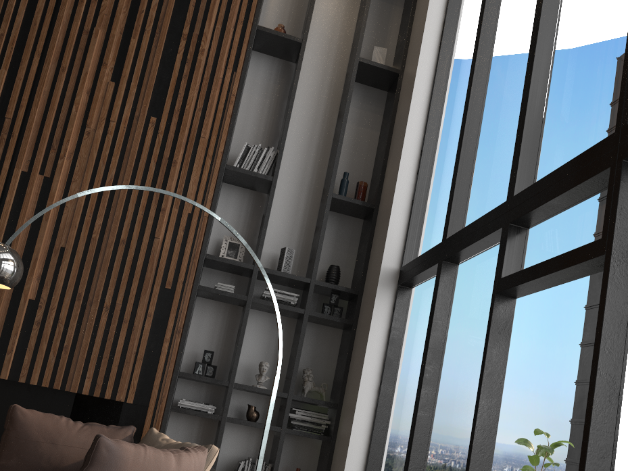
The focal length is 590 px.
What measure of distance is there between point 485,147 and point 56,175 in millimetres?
3245

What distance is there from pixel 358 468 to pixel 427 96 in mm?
3222

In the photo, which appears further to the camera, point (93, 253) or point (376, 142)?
point (376, 142)

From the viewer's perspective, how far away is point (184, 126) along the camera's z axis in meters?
5.13

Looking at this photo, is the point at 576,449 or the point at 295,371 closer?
the point at 295,371

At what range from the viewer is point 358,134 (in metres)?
6.05

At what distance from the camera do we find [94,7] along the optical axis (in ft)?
17.3

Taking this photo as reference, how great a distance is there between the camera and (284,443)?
5077mm

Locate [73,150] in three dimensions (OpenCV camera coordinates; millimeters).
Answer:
(-1924, -666, 4915)

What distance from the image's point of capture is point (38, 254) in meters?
4.60

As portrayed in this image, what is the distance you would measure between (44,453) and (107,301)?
5.13 feet

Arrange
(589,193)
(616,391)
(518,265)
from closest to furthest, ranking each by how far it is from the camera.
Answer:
(616,391)
(589,193)
(518,265)

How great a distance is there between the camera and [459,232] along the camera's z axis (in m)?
3.91

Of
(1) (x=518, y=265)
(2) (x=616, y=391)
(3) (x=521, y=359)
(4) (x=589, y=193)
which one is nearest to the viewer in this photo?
(2) (x=616, y=391)

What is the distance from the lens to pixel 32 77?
499cm

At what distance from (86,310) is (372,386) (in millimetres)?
2333

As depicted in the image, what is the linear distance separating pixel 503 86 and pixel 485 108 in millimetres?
240

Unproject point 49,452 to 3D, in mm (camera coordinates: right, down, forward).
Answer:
(-1537, 1246, 3268)

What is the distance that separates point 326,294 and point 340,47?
8.19 ft

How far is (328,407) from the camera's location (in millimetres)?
5134

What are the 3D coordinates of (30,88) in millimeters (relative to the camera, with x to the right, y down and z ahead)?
(-2246, -1145, 4958)

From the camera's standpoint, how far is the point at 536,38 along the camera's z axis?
142 inches
